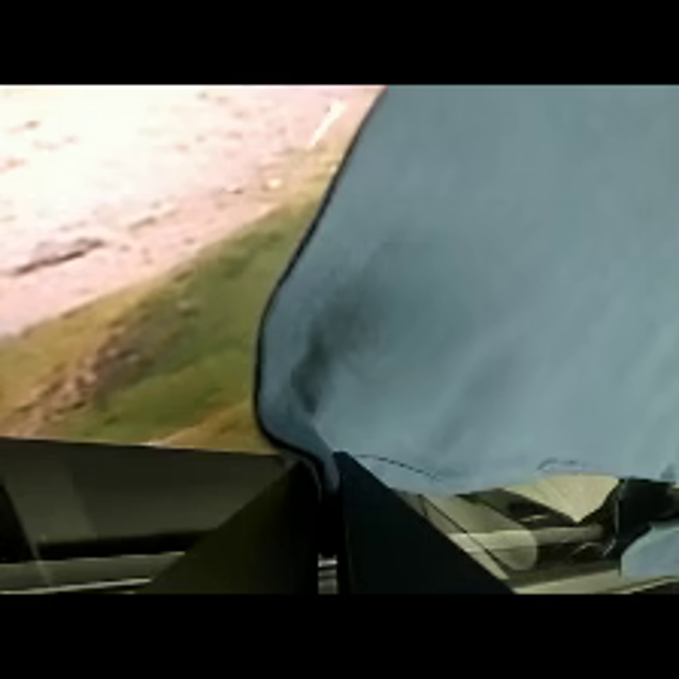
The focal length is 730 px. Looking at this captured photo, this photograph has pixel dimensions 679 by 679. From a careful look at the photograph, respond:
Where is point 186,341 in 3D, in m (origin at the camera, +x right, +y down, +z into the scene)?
(-0.027, -0.002, 0.153)

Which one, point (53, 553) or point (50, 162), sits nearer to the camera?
point (50, 162)

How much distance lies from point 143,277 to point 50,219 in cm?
2.2

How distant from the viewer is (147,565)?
0.203 meters

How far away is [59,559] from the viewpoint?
0.181 m

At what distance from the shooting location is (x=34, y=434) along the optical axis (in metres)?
0.149

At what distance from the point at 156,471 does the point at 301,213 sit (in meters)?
0.075

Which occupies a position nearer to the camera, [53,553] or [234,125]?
[234,125]

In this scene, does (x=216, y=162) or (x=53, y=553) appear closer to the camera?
(x=216, y=162)

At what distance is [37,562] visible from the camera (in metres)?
0.178

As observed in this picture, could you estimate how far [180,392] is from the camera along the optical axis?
0.163 metres

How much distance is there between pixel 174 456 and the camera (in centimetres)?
17.8

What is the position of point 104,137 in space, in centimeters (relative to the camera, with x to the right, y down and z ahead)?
(-3.3, -3.3, 11.4)

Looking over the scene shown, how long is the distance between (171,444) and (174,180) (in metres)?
0.072

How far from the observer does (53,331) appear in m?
0.134

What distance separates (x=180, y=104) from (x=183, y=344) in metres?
0.053

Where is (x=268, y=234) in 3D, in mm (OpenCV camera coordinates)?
(-10, -23, 145)

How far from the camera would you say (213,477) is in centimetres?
19.3

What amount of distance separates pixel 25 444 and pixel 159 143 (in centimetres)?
7.0

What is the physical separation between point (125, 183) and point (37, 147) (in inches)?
0.61

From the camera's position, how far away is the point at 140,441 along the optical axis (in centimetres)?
16.7
